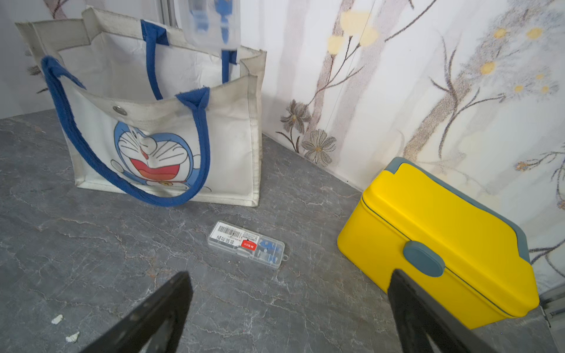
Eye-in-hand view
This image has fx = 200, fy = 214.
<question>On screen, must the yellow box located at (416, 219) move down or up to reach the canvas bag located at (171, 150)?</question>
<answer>up</answer>
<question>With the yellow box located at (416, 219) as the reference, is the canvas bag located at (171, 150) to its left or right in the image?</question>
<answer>left</answer>
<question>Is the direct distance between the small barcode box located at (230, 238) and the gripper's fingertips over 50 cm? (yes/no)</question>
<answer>no</answer>
